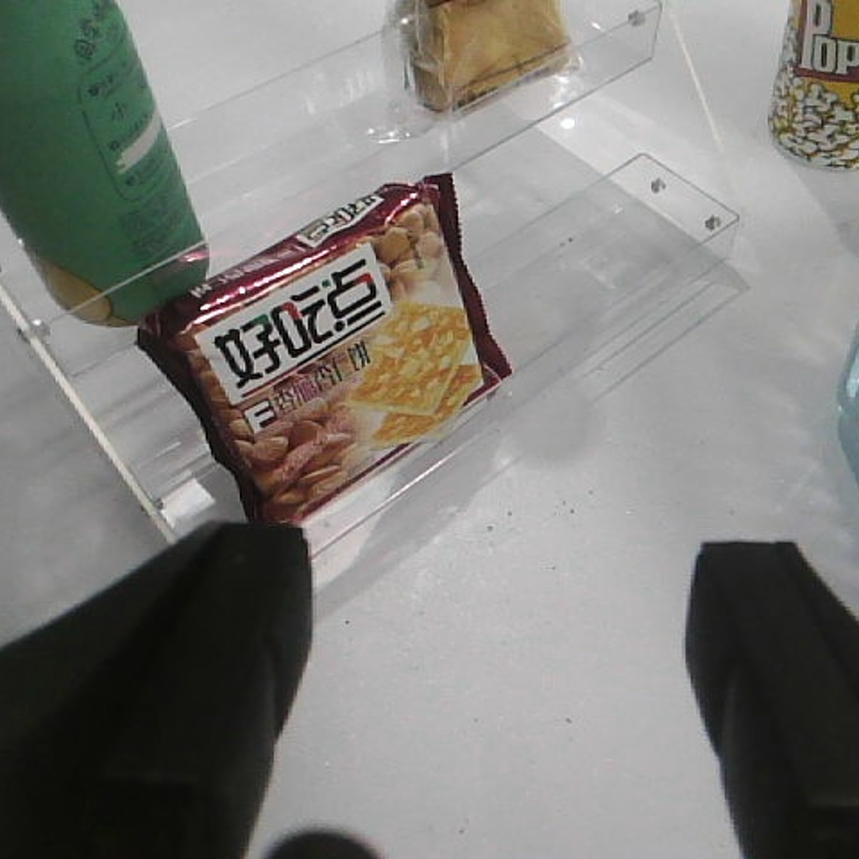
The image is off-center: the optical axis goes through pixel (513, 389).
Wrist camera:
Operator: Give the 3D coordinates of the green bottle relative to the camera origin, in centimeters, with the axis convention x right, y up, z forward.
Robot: (-14.7, 9.4, 27.7)
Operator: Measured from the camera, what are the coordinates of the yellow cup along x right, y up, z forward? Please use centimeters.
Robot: (18.9, 19.7, 50.5)
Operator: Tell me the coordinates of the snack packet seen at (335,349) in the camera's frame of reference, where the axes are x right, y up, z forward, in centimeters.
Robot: (-7.5, 1.7, 37.0)
